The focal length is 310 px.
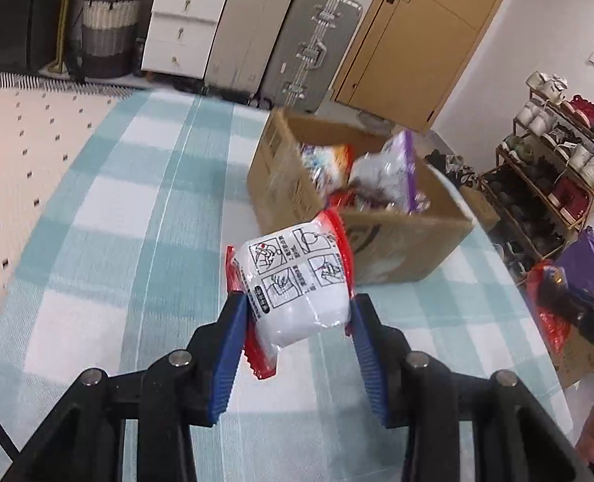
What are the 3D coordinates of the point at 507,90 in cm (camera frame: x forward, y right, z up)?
(159.6, 150.2, 103.7)

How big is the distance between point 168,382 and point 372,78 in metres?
2.318

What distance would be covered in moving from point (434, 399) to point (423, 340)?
271 millimetres

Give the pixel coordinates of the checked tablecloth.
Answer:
(134, 207)

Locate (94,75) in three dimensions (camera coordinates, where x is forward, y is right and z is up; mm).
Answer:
(1193, -1097, 865)

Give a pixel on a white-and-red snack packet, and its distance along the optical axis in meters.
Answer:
(294,287), 0.126 meters

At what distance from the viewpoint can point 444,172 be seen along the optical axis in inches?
66.11

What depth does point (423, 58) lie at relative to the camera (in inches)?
72.65

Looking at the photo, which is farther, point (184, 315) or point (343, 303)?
point (184, 315)

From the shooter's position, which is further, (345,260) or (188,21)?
(188,21)

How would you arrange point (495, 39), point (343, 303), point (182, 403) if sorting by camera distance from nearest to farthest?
point (182, 403) → point (343, 303) → point (495, 39)

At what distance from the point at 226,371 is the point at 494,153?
89.37 inches

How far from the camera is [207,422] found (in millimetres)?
68

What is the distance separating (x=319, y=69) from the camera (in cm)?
139.7

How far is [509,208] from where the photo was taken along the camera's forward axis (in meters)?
1.374

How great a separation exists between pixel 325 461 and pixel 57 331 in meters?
0.227

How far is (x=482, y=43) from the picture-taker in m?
1.735

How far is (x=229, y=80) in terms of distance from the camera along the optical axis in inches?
55.27

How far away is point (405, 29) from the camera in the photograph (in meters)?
1.664
